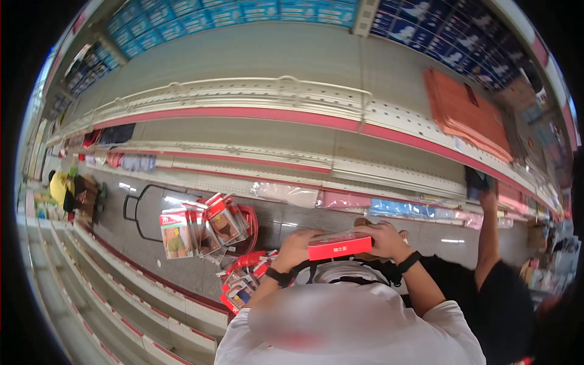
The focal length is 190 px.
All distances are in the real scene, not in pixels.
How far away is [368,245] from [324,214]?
43.26 inches

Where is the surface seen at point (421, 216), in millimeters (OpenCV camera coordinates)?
(959, 190, 1278)

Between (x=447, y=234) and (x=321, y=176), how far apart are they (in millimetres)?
1805

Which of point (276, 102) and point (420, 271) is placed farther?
point (420, 271)

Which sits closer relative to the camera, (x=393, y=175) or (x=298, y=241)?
(x=298, y=241)

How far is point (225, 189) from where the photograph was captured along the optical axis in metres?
1.293

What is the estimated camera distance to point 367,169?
0.628 metres

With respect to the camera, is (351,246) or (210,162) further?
(210,162)

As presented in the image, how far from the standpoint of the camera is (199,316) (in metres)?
1.030

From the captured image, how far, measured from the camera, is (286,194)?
1170 millimetres

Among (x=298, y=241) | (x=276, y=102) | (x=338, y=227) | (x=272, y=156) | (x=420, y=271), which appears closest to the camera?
(x=276, y=102)

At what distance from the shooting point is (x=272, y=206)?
1474mm

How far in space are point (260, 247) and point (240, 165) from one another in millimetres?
721

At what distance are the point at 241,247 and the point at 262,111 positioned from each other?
93.7cm

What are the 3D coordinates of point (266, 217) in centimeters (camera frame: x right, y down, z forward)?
(-28.0, 19.7, 147.9)

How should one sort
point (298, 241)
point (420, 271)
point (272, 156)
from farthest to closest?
point (272, 156)
point (298, 241)
point (420, 271)

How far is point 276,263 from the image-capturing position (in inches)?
18.10

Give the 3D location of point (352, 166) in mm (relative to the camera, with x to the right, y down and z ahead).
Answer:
(174, -93, 625)

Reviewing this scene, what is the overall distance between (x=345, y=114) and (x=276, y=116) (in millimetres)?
119

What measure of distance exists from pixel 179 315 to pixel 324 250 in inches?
60.52

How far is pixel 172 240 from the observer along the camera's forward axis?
627 mm

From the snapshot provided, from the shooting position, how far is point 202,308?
109.2 cm

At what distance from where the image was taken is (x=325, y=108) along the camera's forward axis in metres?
0.295
